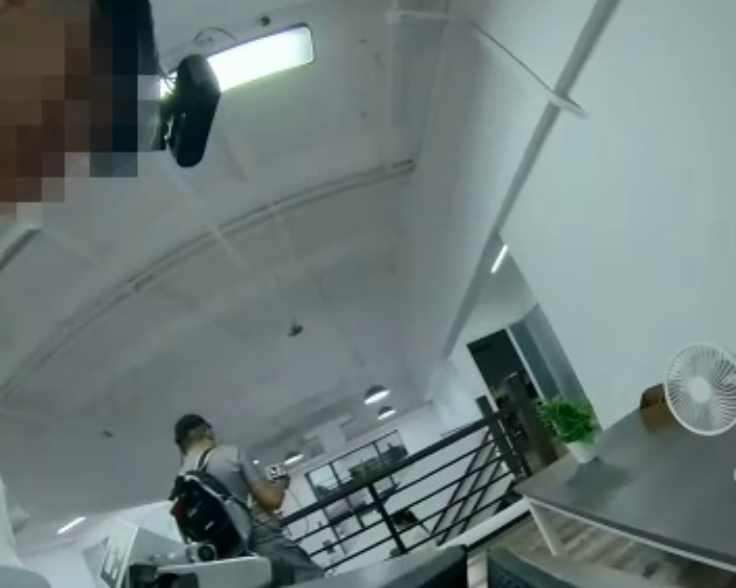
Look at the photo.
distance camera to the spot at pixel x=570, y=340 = 1.60 m
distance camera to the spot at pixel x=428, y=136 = 2.60 m
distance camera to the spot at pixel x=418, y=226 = 3.62 m
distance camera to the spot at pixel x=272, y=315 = 4.64 m
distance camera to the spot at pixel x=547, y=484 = 0.85 m
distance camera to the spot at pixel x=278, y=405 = 5.54 m
